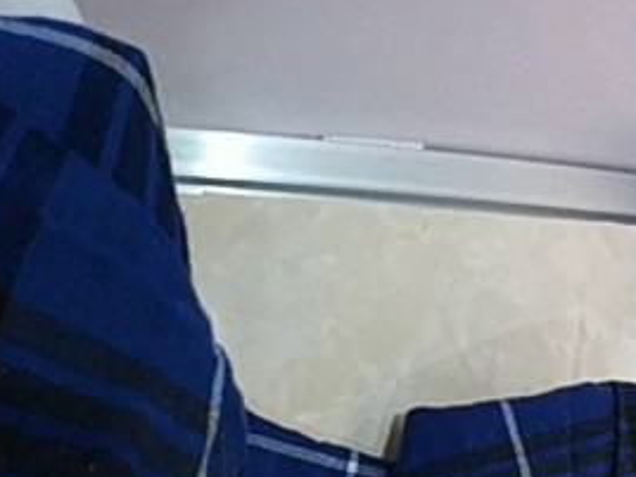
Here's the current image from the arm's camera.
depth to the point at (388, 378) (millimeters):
290
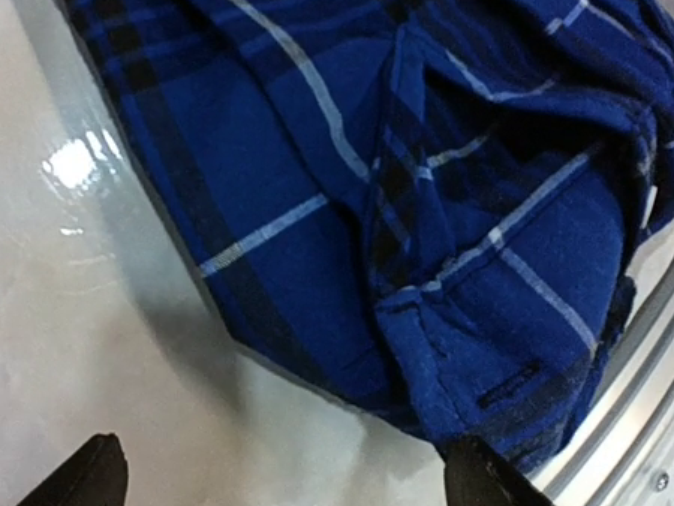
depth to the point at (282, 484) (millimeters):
132
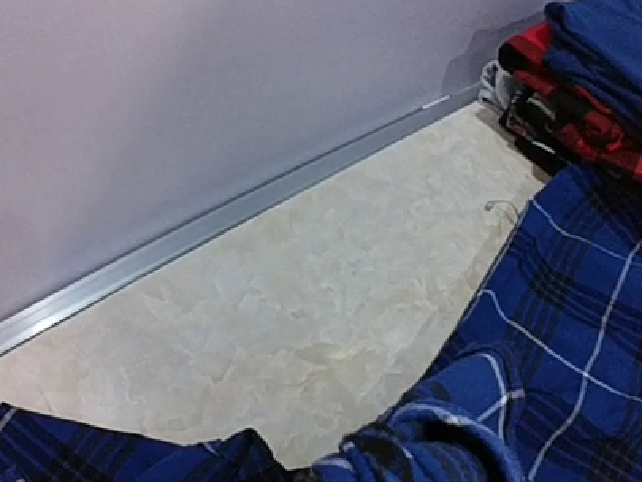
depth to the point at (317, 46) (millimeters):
350
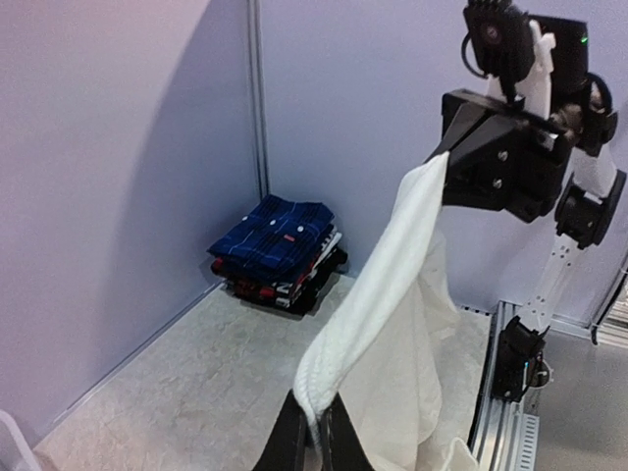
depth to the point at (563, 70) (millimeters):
181
